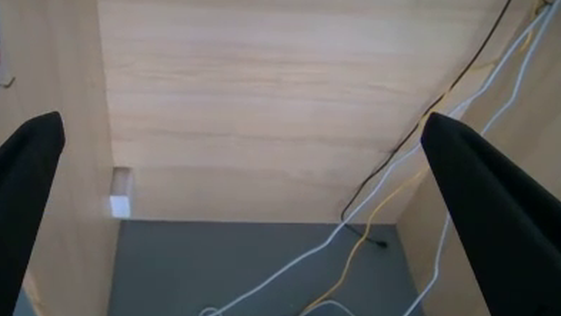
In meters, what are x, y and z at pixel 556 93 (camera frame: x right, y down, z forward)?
(0.472, -0.112, 0.906)

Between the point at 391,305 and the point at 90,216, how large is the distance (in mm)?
798

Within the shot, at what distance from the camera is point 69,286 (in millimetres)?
650

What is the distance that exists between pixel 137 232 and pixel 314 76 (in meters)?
0.623

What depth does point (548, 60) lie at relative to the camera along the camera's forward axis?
917 millimetres

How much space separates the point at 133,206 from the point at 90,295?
0.383 meters

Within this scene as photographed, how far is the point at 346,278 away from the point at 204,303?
370 mm

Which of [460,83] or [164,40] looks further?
[460,83]

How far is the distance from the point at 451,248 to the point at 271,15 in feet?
2.260

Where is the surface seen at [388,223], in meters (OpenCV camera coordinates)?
(0.298, 0.184, 1.398)

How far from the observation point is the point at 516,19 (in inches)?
36.68

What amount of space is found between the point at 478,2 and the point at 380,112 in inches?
11.14

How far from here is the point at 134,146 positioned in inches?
41.07

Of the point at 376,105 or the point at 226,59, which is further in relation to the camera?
the point at 376,105

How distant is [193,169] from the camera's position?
1.132m

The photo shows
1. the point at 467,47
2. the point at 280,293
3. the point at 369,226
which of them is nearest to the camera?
the point at 467,47

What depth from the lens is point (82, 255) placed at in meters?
0.749

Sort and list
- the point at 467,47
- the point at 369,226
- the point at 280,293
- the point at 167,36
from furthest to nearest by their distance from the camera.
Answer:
the point at 369,226 > the point at 280,293 > the point at 467,47 > the point at 167,36

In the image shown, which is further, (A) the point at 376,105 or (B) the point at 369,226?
(B) the point at 369,226

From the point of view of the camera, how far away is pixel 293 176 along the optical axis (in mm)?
1204

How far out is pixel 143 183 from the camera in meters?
1.142

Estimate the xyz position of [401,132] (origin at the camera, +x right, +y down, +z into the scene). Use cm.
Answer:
(27.2, -5.7, 113.8)

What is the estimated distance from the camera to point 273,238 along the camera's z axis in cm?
130.6
